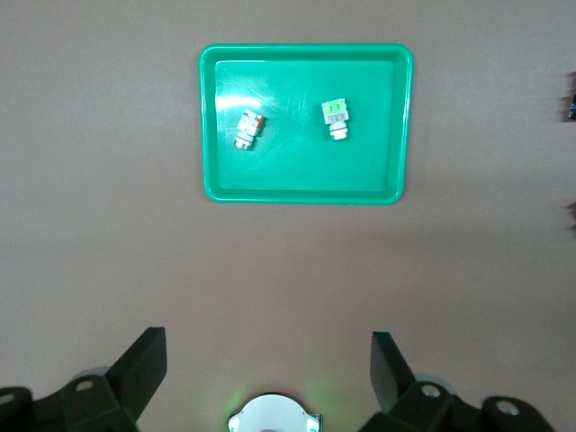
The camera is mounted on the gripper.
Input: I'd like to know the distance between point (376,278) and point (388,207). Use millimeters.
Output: 136 millimeters
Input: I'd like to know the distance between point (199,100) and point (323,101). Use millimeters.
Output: 208 millimeters
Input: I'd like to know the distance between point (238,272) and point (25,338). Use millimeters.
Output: 467 millimeters
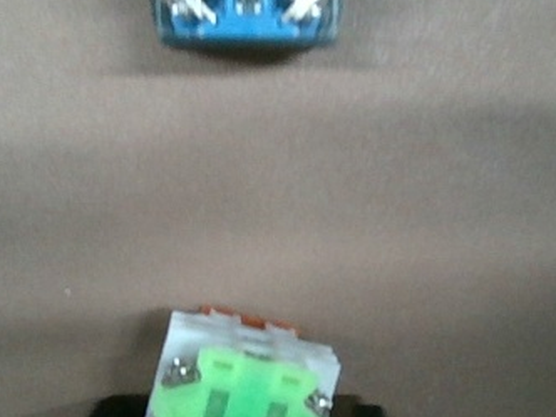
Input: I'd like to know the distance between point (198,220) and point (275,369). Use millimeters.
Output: 40 millimeters
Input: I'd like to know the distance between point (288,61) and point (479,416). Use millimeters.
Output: 99 millimeters
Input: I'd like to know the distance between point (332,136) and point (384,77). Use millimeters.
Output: 18 millimeters
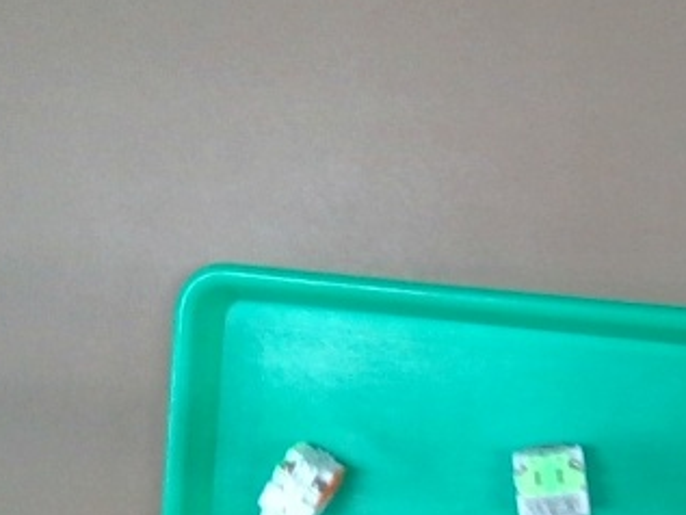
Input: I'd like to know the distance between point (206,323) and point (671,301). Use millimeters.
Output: 261 millimeters
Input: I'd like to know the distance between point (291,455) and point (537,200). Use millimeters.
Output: 196 millimeters
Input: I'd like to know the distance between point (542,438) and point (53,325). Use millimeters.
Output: 301 millimeters
